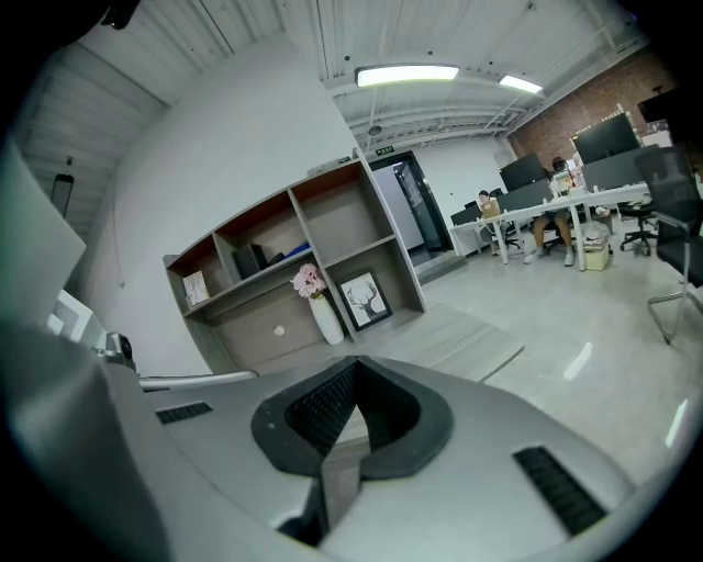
Input: which is deeper the spot at <246, 216> or the spot at <272, 246>
Output: The spot at <272, 246>
Input: closest to cam between the spot at <287, 226> and the spot at <423, 192>?
Output: The spot at <287, 226>
Input: Give me the range from the camera to the spot at <250, 250>. No need to be exact.
Output: 53 cm
Input: Compute the depth of the spot at <403, 350> in camera coordinates. No need to be exact.
Output: 39 cm
